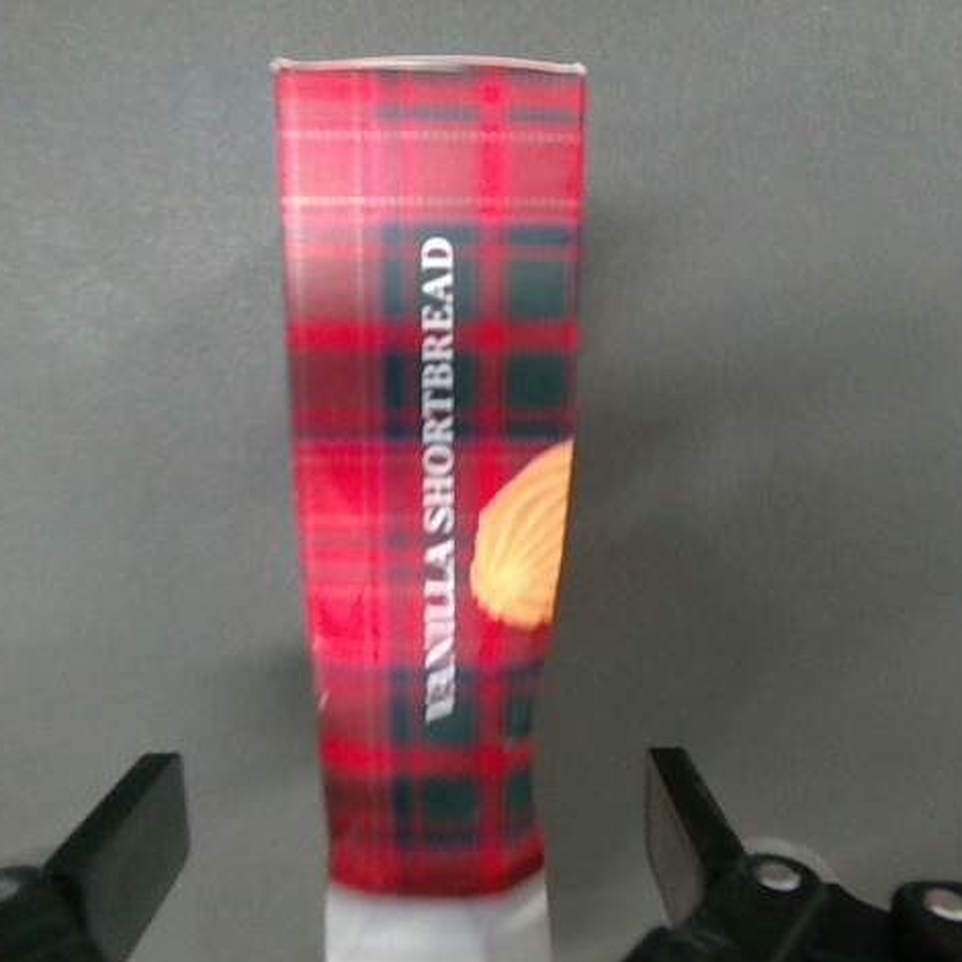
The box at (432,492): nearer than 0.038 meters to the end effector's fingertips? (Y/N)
N

